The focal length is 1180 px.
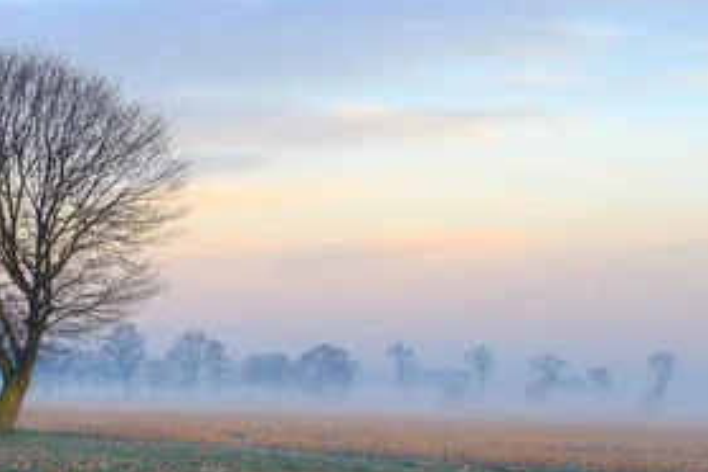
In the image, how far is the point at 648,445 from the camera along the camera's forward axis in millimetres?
56307

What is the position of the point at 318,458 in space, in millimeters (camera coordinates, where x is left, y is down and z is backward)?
(1062, 6677, -35145)

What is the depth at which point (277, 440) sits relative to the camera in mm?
49880

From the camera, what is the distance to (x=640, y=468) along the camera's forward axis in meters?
34.5

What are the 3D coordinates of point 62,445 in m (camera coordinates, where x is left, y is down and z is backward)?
(9.07, 6.53, -36.70)

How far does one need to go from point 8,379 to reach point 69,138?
8776 mm

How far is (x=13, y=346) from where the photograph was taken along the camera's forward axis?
4184cm

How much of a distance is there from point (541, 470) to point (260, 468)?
29.9 feet

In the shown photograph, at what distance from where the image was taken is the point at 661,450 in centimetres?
5018

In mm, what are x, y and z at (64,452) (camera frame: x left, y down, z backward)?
(8032, 6044, -32775)

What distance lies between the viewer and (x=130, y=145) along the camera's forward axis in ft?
138

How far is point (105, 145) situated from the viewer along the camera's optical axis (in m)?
41.5

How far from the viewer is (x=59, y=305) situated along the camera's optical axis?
41935 mm

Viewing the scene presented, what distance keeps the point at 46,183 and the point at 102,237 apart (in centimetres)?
270

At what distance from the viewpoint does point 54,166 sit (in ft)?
134

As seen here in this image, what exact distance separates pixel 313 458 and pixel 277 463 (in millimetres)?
3640
